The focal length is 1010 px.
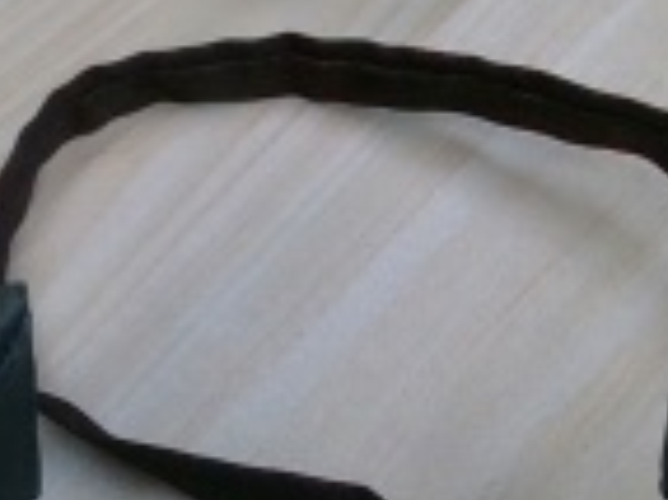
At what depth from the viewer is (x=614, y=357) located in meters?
0.172

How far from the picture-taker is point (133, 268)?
0.599 ft

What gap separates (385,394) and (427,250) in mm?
29

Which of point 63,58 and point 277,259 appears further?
point 63,58

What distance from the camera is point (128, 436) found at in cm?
16.6

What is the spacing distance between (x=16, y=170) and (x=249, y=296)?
2.02 inches

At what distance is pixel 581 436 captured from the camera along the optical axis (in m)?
0.165

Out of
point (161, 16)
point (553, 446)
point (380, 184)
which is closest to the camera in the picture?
point (553, 446)

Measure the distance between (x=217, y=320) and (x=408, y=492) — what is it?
4.5cm

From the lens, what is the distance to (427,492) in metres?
0.160

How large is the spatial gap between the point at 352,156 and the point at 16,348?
11.2 cm

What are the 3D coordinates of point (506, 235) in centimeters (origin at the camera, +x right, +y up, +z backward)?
(3.1, 0.2, -18.5)

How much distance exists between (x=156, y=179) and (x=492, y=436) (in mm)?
79

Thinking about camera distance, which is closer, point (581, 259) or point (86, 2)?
point (581, 259)

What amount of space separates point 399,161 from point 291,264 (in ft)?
0.098

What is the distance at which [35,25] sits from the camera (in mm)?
215

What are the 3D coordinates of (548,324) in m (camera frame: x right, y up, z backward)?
(0.036, -0.013, -0.175)

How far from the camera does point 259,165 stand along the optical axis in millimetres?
194

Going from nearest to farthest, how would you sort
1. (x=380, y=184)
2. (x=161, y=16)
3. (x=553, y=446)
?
(x=553, y=446) → (x=380, y=184) → (x=161, y=16)

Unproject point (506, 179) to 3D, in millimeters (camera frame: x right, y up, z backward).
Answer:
(32, 13, -191)

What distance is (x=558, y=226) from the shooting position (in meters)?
0.186

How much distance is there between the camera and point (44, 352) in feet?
0.570

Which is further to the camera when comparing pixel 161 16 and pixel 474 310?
pixel 161 16
